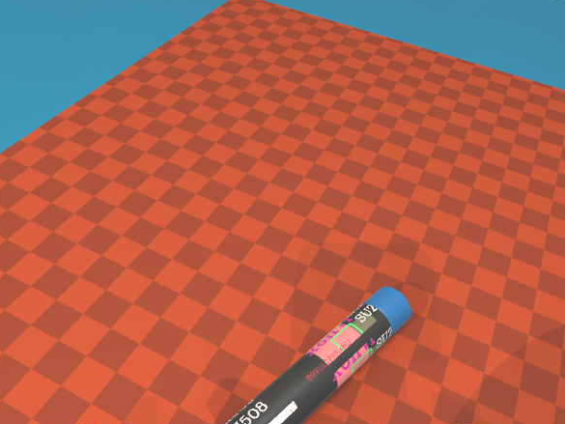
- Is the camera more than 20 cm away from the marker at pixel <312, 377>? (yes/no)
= no
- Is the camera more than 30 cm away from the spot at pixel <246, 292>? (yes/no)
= no
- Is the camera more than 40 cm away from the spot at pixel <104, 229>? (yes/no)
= no
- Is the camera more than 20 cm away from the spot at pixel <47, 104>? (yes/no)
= yes
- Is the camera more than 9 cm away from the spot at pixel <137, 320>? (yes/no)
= yes
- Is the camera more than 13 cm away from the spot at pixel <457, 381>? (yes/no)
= yes
